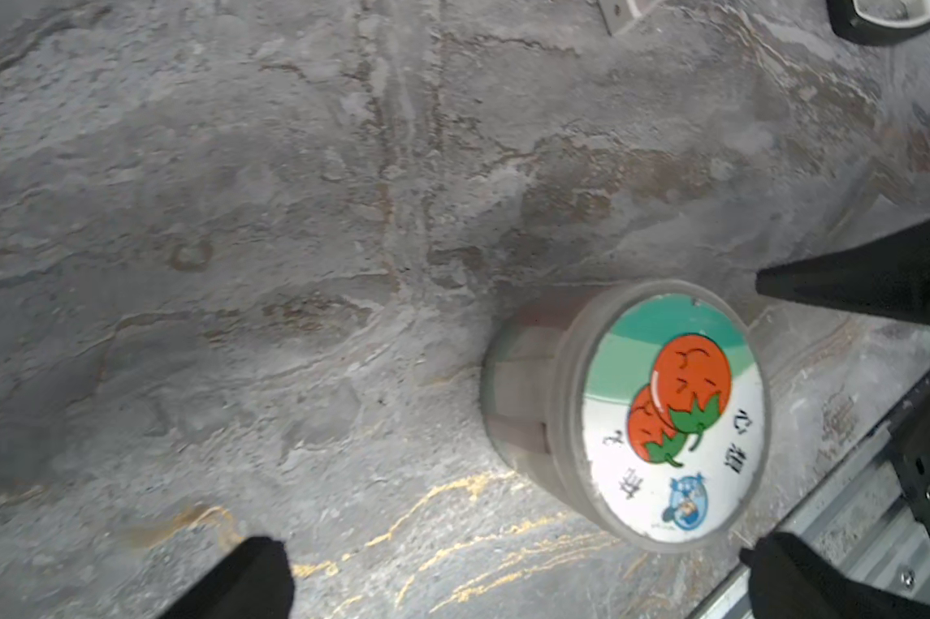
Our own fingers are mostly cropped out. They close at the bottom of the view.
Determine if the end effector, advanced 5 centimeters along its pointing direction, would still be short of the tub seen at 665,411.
Yes.

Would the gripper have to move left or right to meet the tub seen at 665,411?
Looks like right.

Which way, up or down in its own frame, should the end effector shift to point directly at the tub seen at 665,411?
It's down.

